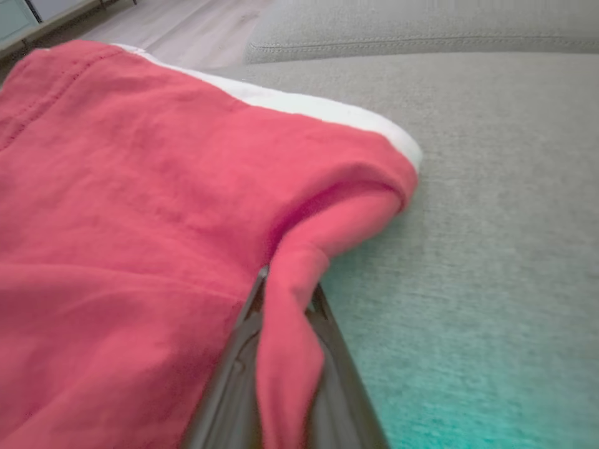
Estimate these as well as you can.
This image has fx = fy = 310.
### pixel (51, 242) or pixel (60, 110) nearer to camera
pixel (51, 242)

### What distance separates pixel (43, 140) from the camera (metres)?
approx. 0.113 meters

### What's the z-distance of the red cloth seen at (101, 219) from the camera (metres)?
approx. 0.099 meters

### How far does the red cloth seen at (101, 219) sit from pixel (385, 257) (metres)?
approx. 0.098 meters

### what depth is pixel (126, 257) at
I need it in metres.
approx. 0.093 meters

